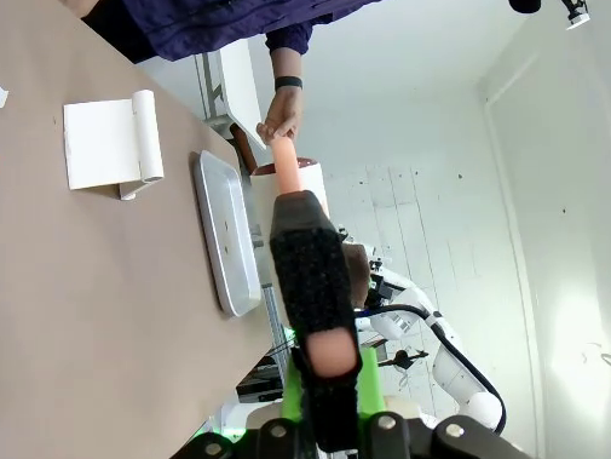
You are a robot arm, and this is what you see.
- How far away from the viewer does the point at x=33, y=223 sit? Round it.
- about 0.4 metres
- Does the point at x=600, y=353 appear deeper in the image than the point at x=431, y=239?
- no
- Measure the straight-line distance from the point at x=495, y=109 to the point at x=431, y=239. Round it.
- about 1.4 metres
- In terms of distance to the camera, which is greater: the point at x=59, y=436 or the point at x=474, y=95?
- the point at x=474, y=95
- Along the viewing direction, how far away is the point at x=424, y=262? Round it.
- about 4.0 metres
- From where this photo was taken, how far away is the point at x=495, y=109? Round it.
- about 3.8 metres
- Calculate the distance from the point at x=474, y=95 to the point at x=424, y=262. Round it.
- about 1.8 metres
